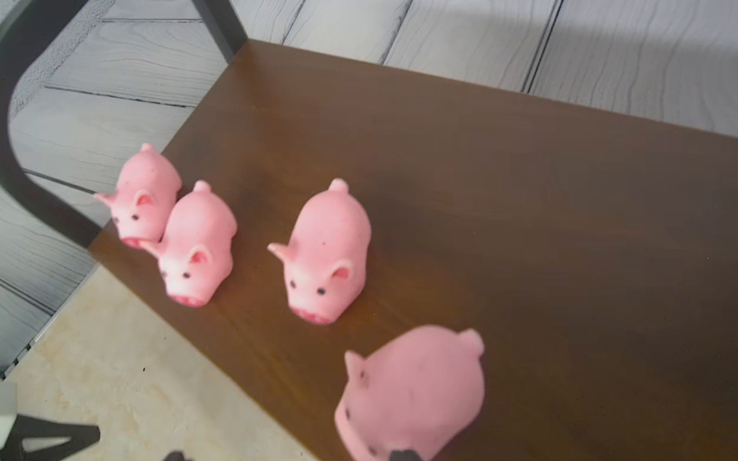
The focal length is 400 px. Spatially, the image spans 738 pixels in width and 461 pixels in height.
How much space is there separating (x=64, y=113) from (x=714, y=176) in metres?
0.688

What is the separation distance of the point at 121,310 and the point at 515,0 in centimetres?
63.3

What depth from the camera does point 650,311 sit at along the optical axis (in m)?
0.144

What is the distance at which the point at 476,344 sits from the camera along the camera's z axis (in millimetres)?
135

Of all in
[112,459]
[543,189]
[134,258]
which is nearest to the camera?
[543,189]

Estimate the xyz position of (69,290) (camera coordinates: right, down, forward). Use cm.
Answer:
(-54.3, 10.3, 64.3)

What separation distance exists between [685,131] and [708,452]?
102 mm

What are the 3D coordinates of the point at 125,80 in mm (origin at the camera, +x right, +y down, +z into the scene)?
(-389, -224, 576)

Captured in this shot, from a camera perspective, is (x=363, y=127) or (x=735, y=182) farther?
(x=363, y=127)

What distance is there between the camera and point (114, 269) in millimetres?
189

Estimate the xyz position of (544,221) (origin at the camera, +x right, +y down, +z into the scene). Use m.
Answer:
(0.062, -0.003, 0.162)

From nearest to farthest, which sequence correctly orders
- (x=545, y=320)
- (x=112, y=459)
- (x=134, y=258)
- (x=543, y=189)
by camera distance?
(x=545, y=320)
(x=543, y=189)
(x=134, y=258)
(x=112, y=459)

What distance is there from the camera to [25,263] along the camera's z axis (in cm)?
56.1

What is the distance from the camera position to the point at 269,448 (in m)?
0.452

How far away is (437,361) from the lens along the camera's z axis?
0.127m

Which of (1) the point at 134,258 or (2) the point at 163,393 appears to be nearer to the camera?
(1) the point at 134,258

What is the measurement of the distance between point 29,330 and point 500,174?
808mm

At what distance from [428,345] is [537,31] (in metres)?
0.391

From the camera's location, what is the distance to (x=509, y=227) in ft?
0.533

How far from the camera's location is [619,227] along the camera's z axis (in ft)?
0.514

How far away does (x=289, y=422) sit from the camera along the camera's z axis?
145 mm

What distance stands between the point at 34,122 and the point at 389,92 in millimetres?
574
